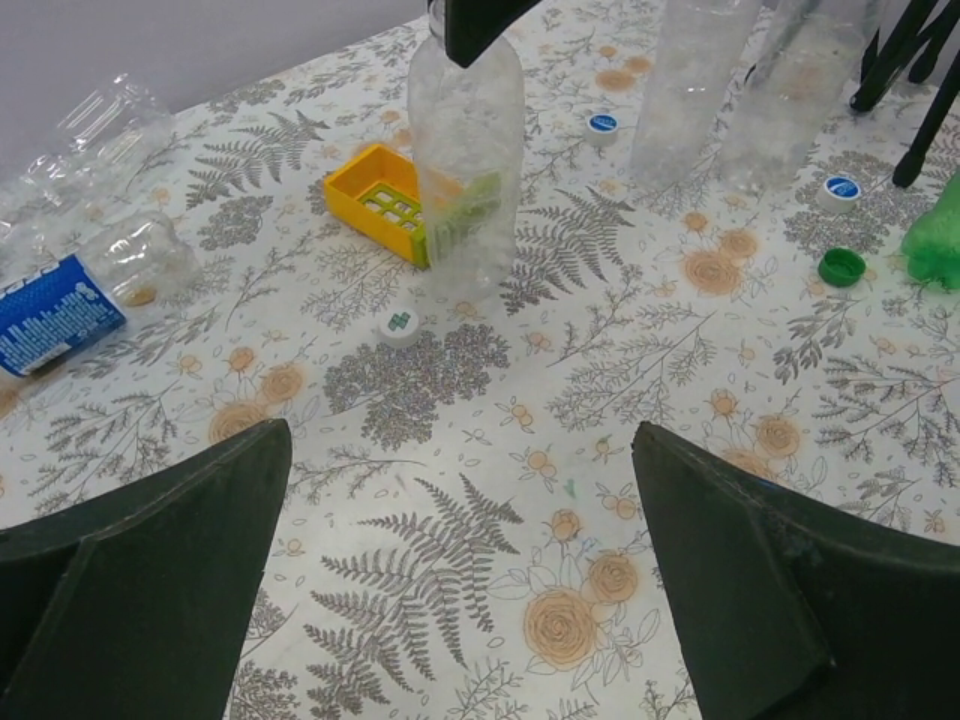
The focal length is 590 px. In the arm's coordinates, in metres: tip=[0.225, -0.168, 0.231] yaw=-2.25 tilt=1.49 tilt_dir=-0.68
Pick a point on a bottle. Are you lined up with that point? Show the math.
Bottle: at (705, 33)
Going straight down, the gripper lands at: (467, 619)
Offset right in the image ≈ 0.163 m
Offset up in the image ≈ 0.350 m
Image right, in the arm's axes = (cos(yaw), sin(yaw)) = (cos(-2.25), sin(-2.25)) = (-0.628, -0.778)
Image up, in the arm's axes = (-sin(yaw), cos(yaw)) = (0.778, -0.628)
Move = offset right × image right + offset up × image up = 0.163 × (-0.628, -0.778) + 0.350 × (0.778, -0.628) = (0.170, -0.347) m
Goal = tip + move = (0.225, -0.168) + (0.170, -0.347) = (0.395, -0.515) m
Length of the move = √(0.170² + (-0.347)²) = 0.386 m
Lined up (within 0.02 m)? 0.386 ≥ 0.02, so no
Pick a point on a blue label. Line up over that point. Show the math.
Blue label: at (54, 314)
Going straight down, the gripper lands at: (467, 619)
Offset right in the image ≈ -0.274 m
Offset up in the image ≈ 0.175 m
Image right, in the arm's axes = (cos(yaw), sin(yaw)) = (cos(-2.25), sin(-2.25)) = (-0.628, -0.778)
Image up, in the arm's axes = (-sin(yaw), cos(yaw)) = (0.778, -0.628)
Move = offset right × image right + offset up × image up = -0.274 × (-0.628, -0.778) + 0.175 × (0.778, -0.628) = (0.308, 0.103) m
Goal = tip + move = (0.225, -0.168) + (0.308, 0.103) = (0.533, -0.065) m
Length of the move = √(0.308² + 0.103²) = 0.325 m
Lined up before the move (within 0.02 m)? 0.325 ≥ 0.02, so no
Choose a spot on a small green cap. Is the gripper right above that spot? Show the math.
Small green cap: at (842, 269)
Going straight down, the gripper lands at: (467, 619)
Offset right in the image ≈ 0.288 m
Offset up in the image ≈ 0.252 m
Image right, in the arm's axes = (cos(yaw), sin(yaw)) = (cos(-2.25), sin(-2.25)) = (-0.628, -0.778)
Image up, in the arm's axes = (-sin(yaw), cos(yaw)) = (0.778, -0.628)
Move = offset right × image right + offset up × image up = 0.288 × (-0.628, -0.778) + 0.252 × (0.778, -0.628) = (0.015, -0.382) m
Goal = tip + move = (0.225, -0.168) + (0.015, -0.382) = (0.240, -0.550) m
Length of the move = √(0.015² + (-0.382)²) = 0.382 m
Lined up (within 0.02 m)? 0.382 ≥ 0.02, so no
